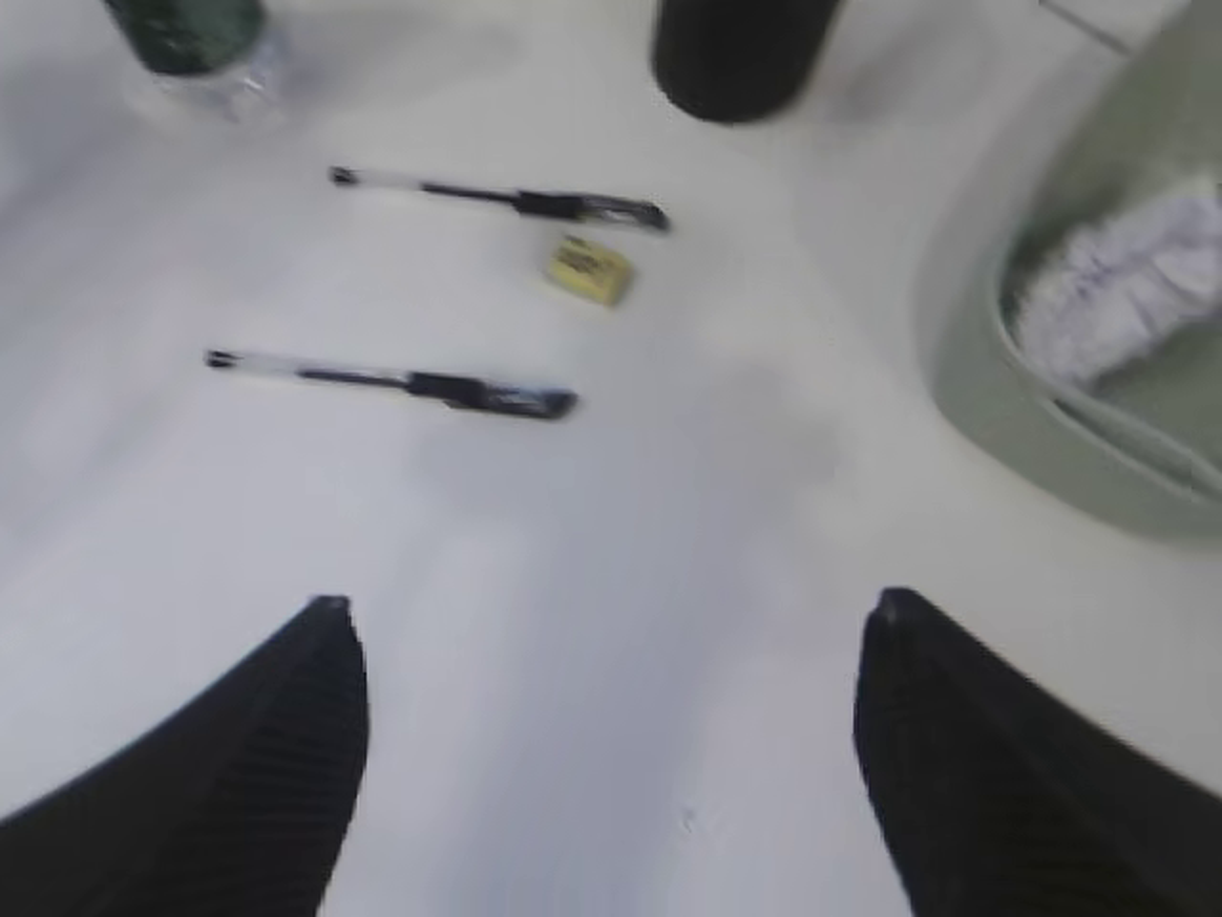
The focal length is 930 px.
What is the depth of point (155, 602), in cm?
36.2
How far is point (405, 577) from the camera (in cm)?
36.7
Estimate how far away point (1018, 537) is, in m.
0.378
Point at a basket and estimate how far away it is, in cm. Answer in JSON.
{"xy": [1070, 411], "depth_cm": 30.8}
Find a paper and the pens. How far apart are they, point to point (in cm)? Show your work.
Paper: pixel (1129, 289), depth ≈ 36.4 cm
Pens: pixel (390, 379), depth ≈ 39.4 cm
Difference across the image ≈ 29.4 cm
Depth difference = 39.4 − 36.4 = 3.0 cm
Total distance = √(difference across the image² + depth difference²) = √(29.4² + 3.0²) = 29.6 cm
